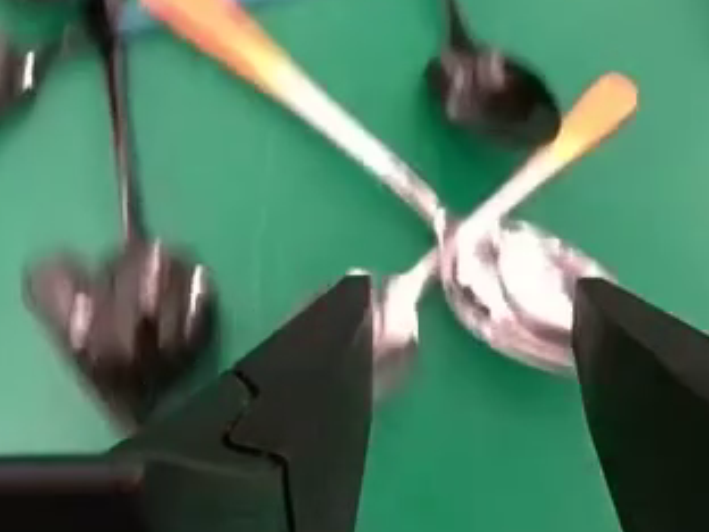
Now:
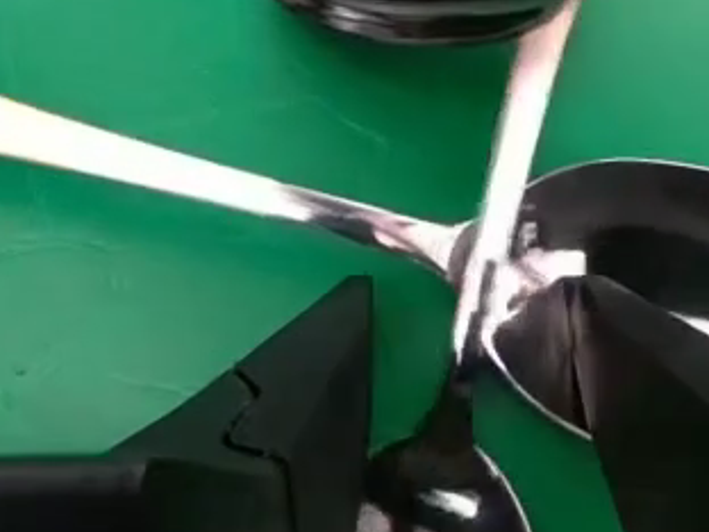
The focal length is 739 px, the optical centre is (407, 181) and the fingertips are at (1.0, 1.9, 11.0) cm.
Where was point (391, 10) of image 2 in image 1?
[467, 118]
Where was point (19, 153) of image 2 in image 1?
[300, 106]
